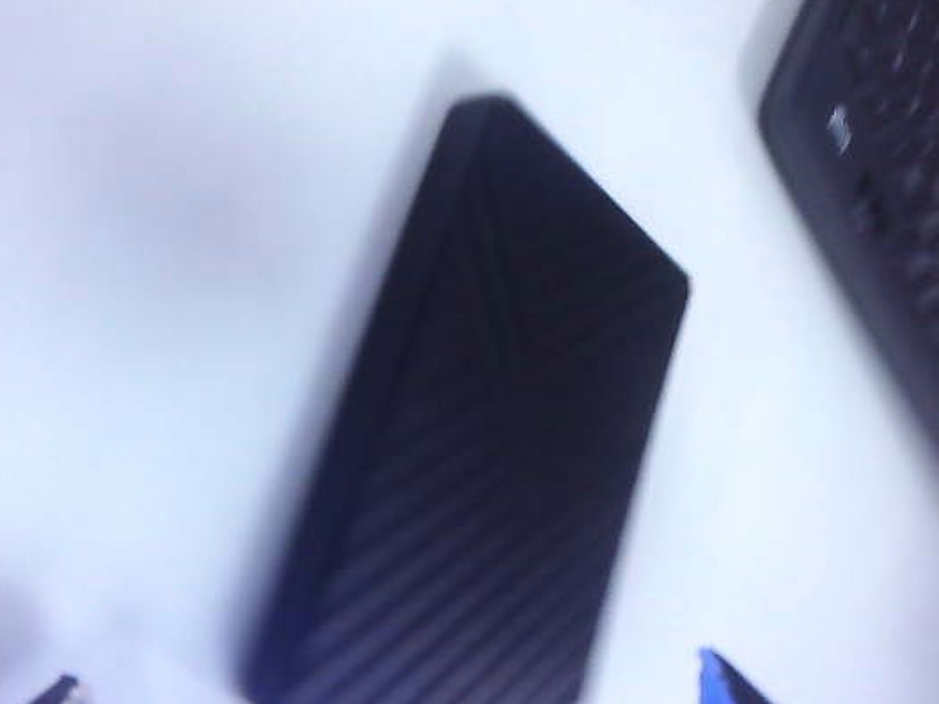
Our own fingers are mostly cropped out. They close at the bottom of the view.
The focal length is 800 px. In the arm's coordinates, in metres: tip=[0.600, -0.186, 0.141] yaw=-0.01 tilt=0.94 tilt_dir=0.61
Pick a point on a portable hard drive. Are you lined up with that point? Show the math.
Portable hard drive: pixel (485, 447)
Spot straight below the gripper: (185, 591)
Error right in the picture: about 0.052 m
Error up in the picture: about 0.020 m
Picture right, in the arm's axes = (cos(yaw), sin(yaw)) = (cos(-0.01), sin(-0.01)) = (1.000, -0.010)
Picture up, in the arm's axes = (-sin(yaw), cos(yaw)) = (0.010, 1.000)
Move = error right * picture right + error up * picture up = 0.052 * (1.000, -0.010) + 0.020 * (0.010, 1.000) = (0.052, 0.019) m
Goal = tip + move = (0.600, -0.186) + (0.052, 0.019) = (0.652, -0.167) m
Length of the move = sqrt(0.052^2 + 0.019^2) = 0.055 m
Lined up (within 0.02 m)? 0.055 >= 0.02, so no
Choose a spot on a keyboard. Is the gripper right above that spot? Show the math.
Keyboard: pixel (909, 231)
Spot straight below the gripper: (185, 591)
Error right in the picture: about 0.249 m
Error up in the picture: about 0.082 m
Picture right, in the arm's axes = (cos(yaw), sin(yaw)) = (cos(-0.01), sin(-0.01)) = (1.000, -0.010)
Picture up, in the arm's axes = (-sin(yaw), cos(yaw)) = (0.010, 1.000)
Move = error right * picture right + error up * picture up = 0.249 * (1.000, -0.010) + 0.082 * (0.010, 1.000) = (0.250, 0.080) m
Goal = tip + move = (0.600, -0.186) + (0.250, 0.080) = (0.850, -0.106) m
Length of the move = sqrt(0.250^2 + 0.080^2) = 0.262 m
Lined up (within 0.02 m)? 0.262 >= 0.02, so no
